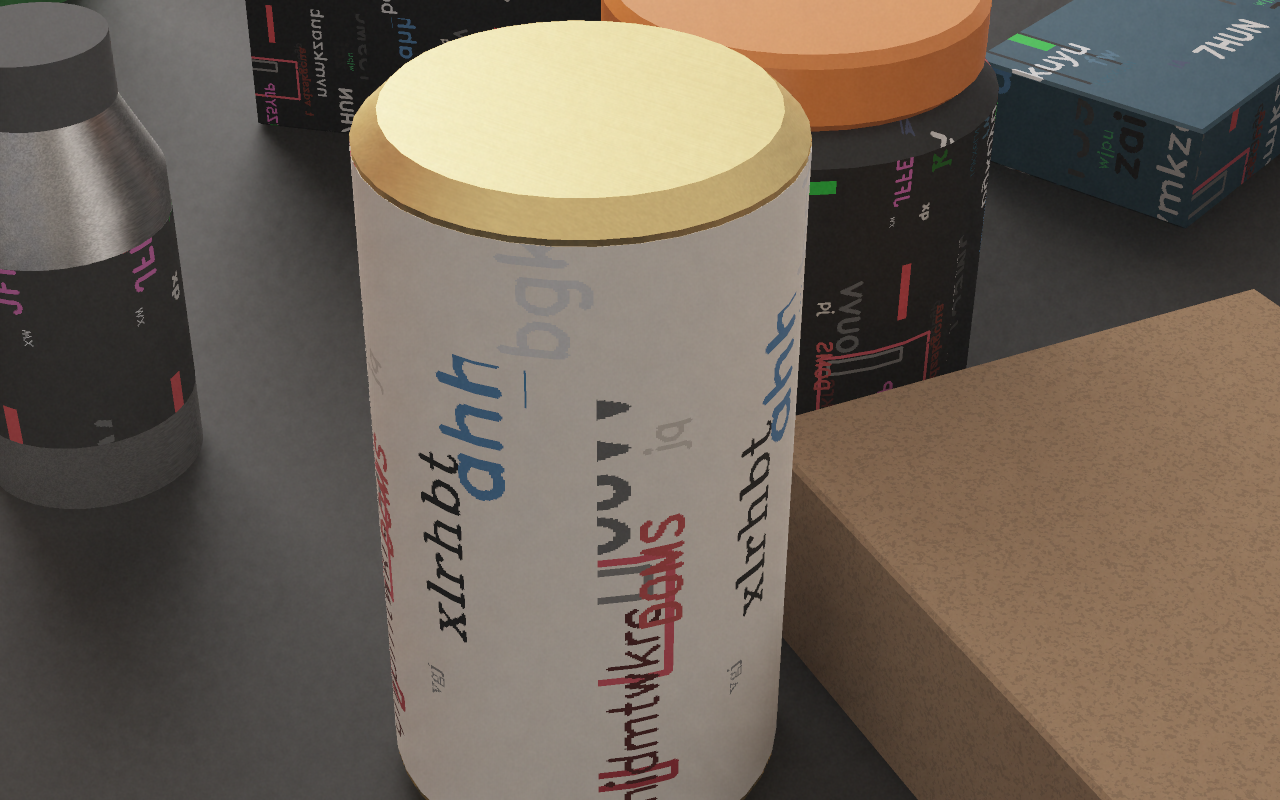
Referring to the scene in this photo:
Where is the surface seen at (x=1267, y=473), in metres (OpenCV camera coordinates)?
(0.110, 0.013, 0.353)

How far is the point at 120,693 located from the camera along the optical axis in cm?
36.2

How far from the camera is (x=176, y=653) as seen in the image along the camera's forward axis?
0.372 metres

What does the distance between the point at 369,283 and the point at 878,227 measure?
0.390 ft

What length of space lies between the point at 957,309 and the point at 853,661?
0.084 meters

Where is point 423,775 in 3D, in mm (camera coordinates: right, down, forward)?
(-36, 62, 332)

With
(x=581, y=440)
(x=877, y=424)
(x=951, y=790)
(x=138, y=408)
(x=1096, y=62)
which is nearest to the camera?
(x=581, y=440)

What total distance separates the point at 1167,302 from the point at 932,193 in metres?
0.128

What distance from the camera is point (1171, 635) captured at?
31.7 centimetres

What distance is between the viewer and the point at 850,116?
0.360 m

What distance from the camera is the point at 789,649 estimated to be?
37.4 cm

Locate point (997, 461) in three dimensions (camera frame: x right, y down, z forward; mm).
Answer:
(63, 11, 356)

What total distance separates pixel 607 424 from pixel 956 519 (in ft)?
0.288

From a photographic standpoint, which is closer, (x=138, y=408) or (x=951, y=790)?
(x=951, y=790)

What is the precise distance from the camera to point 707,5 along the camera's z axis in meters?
0.373

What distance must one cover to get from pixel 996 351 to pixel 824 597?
12.5 centimetres

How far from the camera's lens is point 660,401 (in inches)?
10.93

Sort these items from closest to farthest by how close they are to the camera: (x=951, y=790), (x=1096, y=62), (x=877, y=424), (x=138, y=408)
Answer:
(x=951, y=790), (x=877, y=424), (x=138, y=408), (x=1096, y=62)

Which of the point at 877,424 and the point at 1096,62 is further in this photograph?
the point at 1096,62

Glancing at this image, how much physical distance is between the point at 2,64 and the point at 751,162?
161mm

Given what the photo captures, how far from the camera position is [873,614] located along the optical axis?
339mm

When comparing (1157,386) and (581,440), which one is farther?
(1157,386)

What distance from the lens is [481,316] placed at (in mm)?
271
